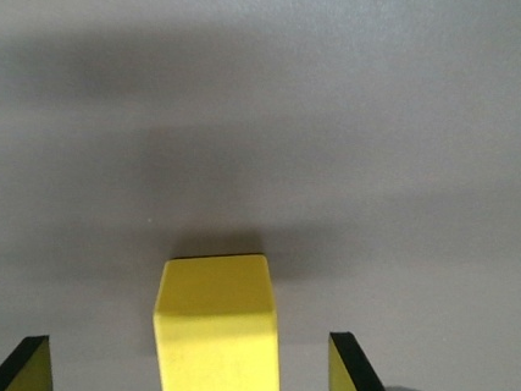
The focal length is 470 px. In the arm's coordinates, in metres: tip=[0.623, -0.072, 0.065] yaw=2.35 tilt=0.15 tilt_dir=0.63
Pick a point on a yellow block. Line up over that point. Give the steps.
Yellow block: at (214, 314)
Where the gripper would land: (196, 292)
Offset right in the image ≈ 0.009 m
Offset up in the image ≈ -0.004 m
Image right, in the arm's axes = (cos(yaw), sin(yaw)) = (cos(2.35), sin(2.35)) = (-0.703, 0.711)
Image up, in the arm's axes = (-sin(yaw), cos(yaw)) = (-0.711, -0.703)
Move = offset right × image right + offset up × image up = 0.009 × (-0.703, 0.711) + (-0.004) × (-0.711, -0.703) = (-0.003, 0.009) m
Target = tip + move = (0.623, -0.072) + (-0.003, 0.009) = (0.620, -0.063) m
Length of the move = √((-0.003)² + 0.009²) = 0.009 m
Lined up to begin with (within 0.02 m)? 0.009 < 0.02, so yes
